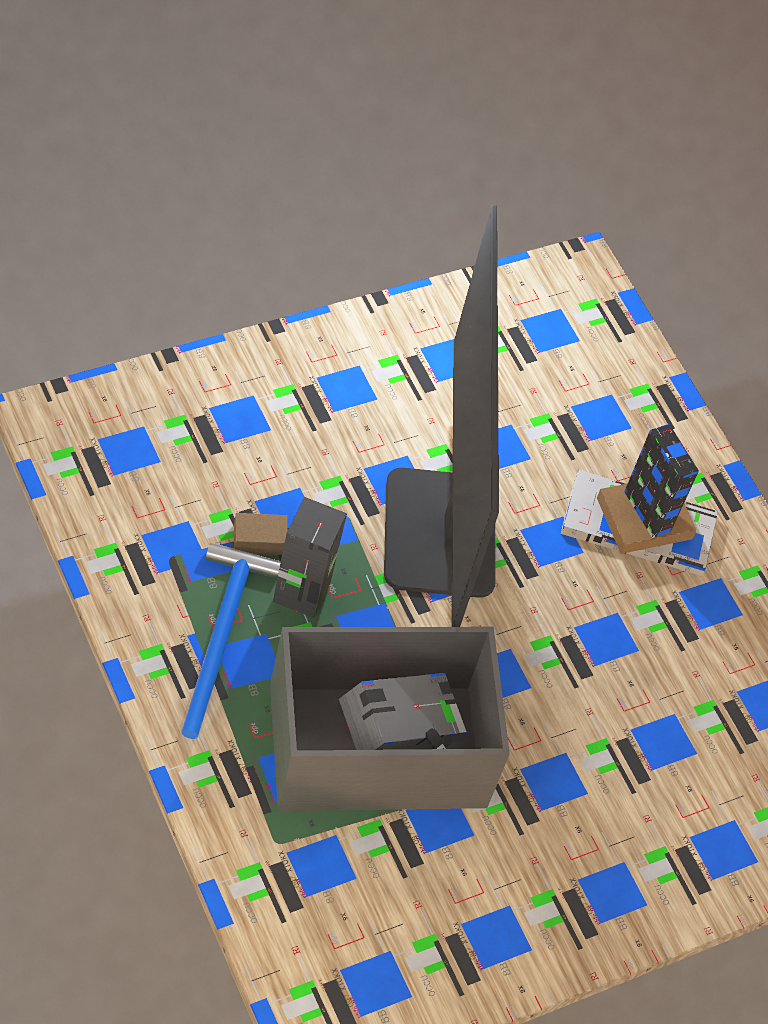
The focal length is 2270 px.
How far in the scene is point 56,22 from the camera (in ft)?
16.963

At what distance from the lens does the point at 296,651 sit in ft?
10.495

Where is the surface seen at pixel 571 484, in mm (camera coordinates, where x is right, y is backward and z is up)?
(295, -3568, 43)

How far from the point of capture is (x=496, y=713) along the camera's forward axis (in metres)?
3.143

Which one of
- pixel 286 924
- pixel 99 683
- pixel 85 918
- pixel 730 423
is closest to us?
pixel 286 924

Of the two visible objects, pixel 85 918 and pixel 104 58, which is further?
pixel 104 58

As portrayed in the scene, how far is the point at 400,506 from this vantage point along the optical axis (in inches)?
137.27

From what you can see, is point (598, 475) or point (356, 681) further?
point (598, 475)

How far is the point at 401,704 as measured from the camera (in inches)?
124.05

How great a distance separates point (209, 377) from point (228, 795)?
727 millimetres

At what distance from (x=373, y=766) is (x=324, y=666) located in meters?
0.208

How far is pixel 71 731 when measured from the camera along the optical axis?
4.200 meters

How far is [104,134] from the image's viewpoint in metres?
5.007

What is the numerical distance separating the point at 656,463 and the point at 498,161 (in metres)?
1.893

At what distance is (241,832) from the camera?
3161 mm

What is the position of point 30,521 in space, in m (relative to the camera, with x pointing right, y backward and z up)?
(-0.690, -4.435, -0.019)

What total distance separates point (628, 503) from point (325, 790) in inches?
27.77
